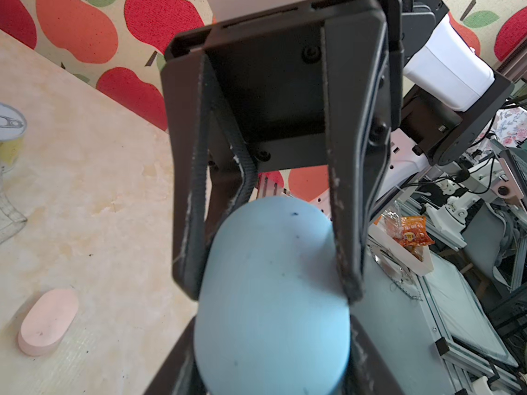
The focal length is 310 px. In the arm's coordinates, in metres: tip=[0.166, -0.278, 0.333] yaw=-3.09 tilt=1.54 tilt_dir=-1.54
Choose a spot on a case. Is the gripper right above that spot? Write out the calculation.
Case: pixel (270, 311)
Where the gripper would land: (273, 327)
Error right in the image ≈ -0.013 m
Error up in the image ≈ -0.011 m (as if seen from straight overhead; perspective puts the point's pixel above the landing spot)
Image right, in the arm's axes = (cos(yaw), sin(yaw)) = (cos(-3.09), sin(-3.09)) = (-0.999, -0.052)
Image up, in the arm's axes = (-sin(yaw), cos(yaw)) = (0.052, -0.999)
Move = error right × image right + error up × image up = -0.013 × (-0.999, -0.052) + (-0.011) × (0.052, -0.999) = (0.012, 0.012) m
New position = tip + move = (0.166, -0.278) + (0.012, 0.012) = (0.178, -0.266) m
Length of the move = √(0.012² + 0.012²) = 0.017 m
Lined up (within 0.02 m)? 0.017 < 0.02, so yes
